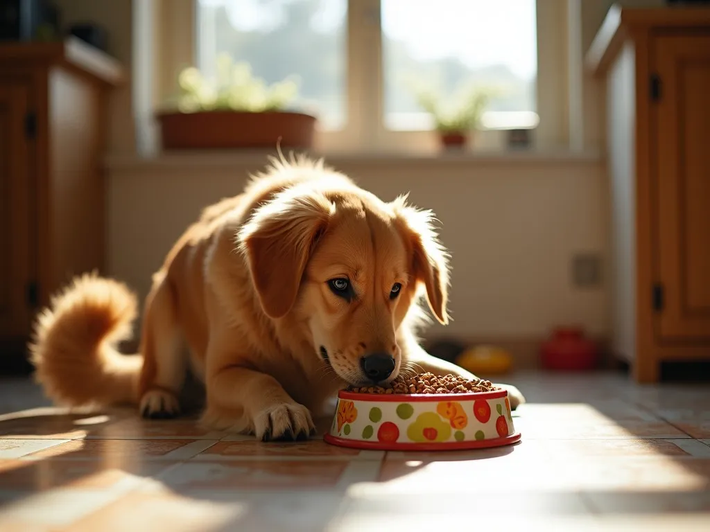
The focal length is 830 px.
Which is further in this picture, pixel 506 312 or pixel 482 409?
pixel 506 312

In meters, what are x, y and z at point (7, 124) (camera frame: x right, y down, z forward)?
(-1.50, -0.61, 3.61)

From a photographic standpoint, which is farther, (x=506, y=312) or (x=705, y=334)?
(x=506, y=312)

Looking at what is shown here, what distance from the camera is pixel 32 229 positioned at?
3602mm

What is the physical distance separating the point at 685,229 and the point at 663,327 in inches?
14.3

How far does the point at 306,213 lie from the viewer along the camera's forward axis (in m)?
1.91

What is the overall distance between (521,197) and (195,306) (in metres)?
1.99

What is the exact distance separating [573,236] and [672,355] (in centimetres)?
96

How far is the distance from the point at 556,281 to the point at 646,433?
2013 mm

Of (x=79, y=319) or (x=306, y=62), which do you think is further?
(x=306, y=62)

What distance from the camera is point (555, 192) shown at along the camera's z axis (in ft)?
12.6

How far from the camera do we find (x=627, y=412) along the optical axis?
2.24 m

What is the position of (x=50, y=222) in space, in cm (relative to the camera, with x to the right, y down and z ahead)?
(-131, -19, 358)

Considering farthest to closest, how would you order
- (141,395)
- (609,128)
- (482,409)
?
(609,128) → (141,395) → (482,409)

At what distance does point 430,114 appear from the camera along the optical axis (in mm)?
4141

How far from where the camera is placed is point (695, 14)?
299 centimetres

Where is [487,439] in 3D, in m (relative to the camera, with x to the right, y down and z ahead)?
(0.27, 0.35, 1.70)

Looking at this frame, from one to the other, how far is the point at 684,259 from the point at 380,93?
183 cm

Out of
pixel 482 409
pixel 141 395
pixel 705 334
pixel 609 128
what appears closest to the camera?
pixel 482 409

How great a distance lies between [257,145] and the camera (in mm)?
3979

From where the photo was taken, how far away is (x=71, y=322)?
2.42 m

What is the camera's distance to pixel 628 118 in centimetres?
318

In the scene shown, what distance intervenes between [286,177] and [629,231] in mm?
1552
